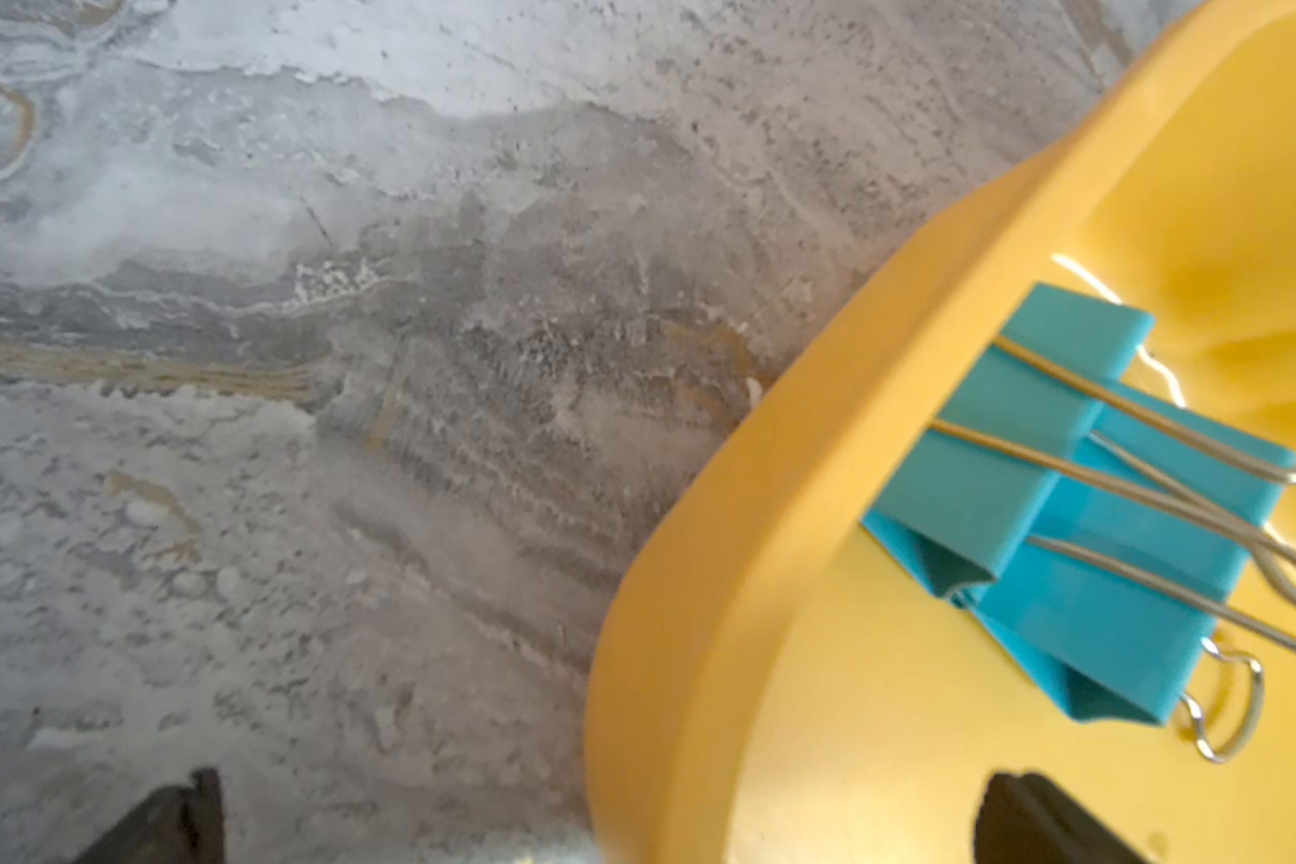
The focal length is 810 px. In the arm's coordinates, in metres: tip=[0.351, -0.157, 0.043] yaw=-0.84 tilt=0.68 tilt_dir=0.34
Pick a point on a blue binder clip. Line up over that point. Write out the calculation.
Blue binder clip: pixel (1094, 536)
Spot straight below the gripper: (551, 724)
Gap right in the picture ≈ 0.082 m
Gap up in the picture ≈ 0.026 m
Picture right, in the arm's axes = (cos(yaw), sin(yaw)) = (cos(-0.84), sin(-0.84)) = (0.667, -0.745)
Picture up, in the arm's axes = (-sin(yaw), cos(yaw)) = (0.745, 0.667)
Move = gap right × picture right + gap up × picture up = 0.082 × (0.667, -0.745) + 0.026 × (0.745, 0.667) = (0.074, -0.044) m
Goal = tip + move = (0.351, -0.157) + (0.074, -0.044) = (0.425, -0.201) m
Length of the move = √(0.074² + (-0.044)²) = 0.086 m
Already lined up (within 0.02 m)? 0.086 ≥ 0.02, so no
